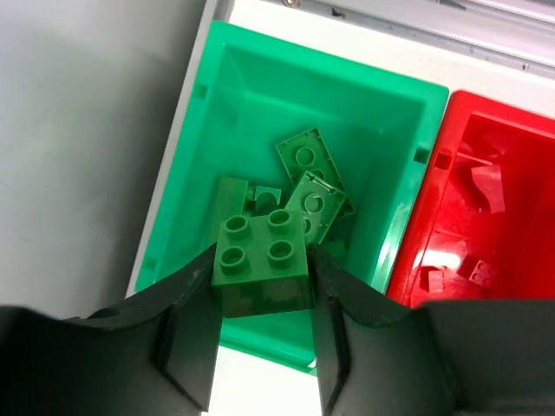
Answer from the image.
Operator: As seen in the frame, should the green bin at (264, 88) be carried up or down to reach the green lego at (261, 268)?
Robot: down
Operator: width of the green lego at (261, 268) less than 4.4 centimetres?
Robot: Yes
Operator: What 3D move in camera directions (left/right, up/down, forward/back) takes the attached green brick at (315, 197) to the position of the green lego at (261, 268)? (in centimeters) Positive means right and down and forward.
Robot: [-2.9, +2.9, -9.5]
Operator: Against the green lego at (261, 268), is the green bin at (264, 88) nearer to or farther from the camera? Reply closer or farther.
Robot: farther
